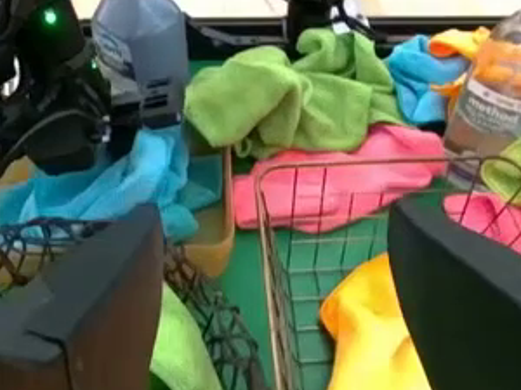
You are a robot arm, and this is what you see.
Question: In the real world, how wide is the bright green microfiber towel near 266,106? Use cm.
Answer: 11.8 cm

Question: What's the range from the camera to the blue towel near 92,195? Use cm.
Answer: 48.9 cm

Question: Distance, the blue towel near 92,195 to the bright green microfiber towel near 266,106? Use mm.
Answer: 180 mm

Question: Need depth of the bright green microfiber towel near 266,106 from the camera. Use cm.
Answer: 53.5 cm

